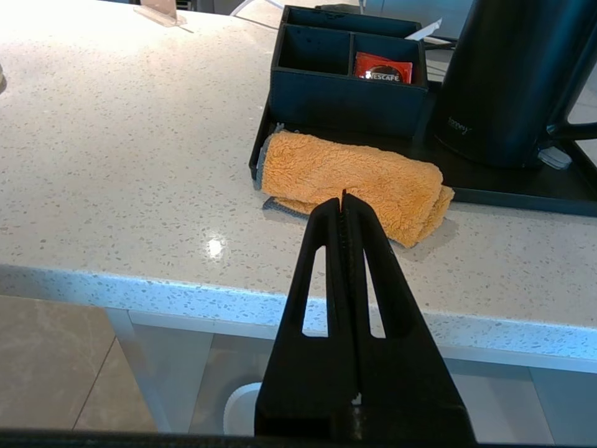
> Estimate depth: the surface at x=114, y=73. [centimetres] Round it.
49 centimetres
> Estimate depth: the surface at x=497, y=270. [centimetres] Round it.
32 centimetres
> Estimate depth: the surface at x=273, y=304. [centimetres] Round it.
28 centimetres
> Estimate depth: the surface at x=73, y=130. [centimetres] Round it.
40 centimetres
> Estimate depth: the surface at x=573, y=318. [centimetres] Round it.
29 centimetres
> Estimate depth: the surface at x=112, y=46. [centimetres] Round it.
54 centimetres
